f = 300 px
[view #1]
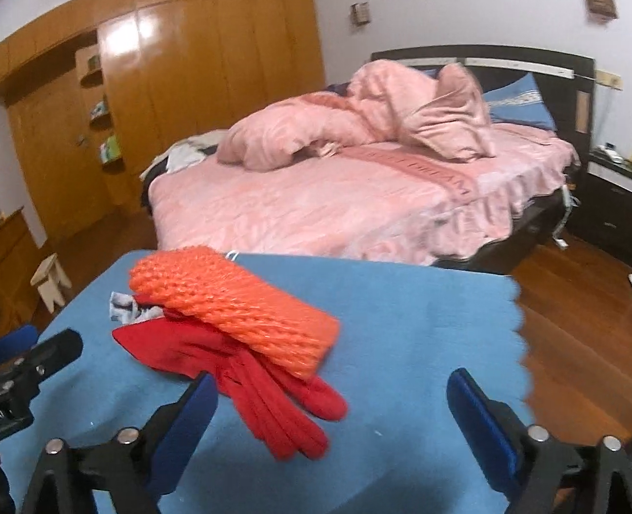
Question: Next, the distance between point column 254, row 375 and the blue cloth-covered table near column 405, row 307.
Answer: approximately 14.7 centimeters

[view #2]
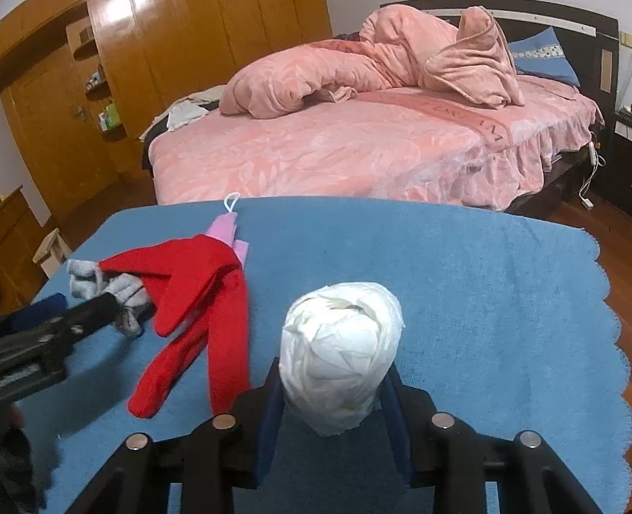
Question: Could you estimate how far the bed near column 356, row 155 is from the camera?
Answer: approximately 46.9 centimeters

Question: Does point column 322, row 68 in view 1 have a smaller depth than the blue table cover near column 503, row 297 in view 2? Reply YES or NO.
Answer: NO

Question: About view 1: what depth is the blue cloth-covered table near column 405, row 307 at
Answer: approximately 25.5 centimeters

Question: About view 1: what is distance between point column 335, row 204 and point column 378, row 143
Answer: approximately 58.6 centimeters

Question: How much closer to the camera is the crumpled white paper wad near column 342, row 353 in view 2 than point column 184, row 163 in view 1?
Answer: 123.2 centimeters

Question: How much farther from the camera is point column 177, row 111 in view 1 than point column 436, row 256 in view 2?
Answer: 225.8 centimeters

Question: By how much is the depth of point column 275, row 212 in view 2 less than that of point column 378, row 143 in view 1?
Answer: 80.7 centimeters

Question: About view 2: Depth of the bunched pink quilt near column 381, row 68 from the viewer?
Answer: approximately 86.2 centimeters

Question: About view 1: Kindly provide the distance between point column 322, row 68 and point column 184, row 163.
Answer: approximately 254.0 centimeters

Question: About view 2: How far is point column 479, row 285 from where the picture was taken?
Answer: approximately 15.7 centimeters

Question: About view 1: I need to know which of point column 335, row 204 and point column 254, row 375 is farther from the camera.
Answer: point column 335, row 204

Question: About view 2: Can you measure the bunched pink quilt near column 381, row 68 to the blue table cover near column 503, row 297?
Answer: approximately 98.8 centimeters

